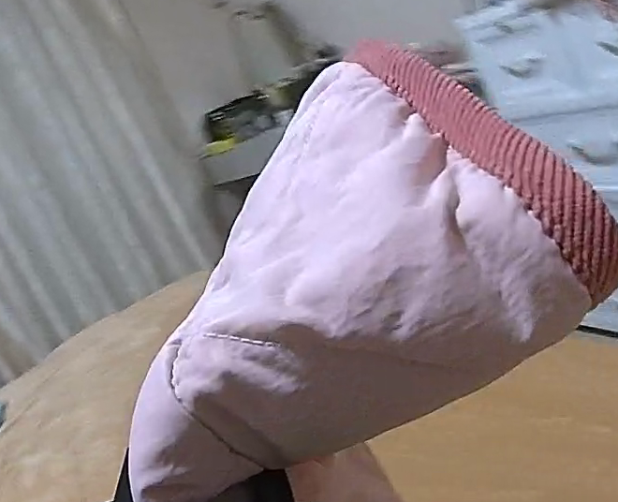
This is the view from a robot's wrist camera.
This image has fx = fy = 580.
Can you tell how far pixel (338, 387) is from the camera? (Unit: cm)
8.5
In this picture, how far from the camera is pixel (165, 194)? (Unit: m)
2.705
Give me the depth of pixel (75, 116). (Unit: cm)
249.1
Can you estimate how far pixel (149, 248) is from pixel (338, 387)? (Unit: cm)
270.2
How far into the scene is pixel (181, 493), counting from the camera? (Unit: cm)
8.9
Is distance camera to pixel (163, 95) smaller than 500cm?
Yes.
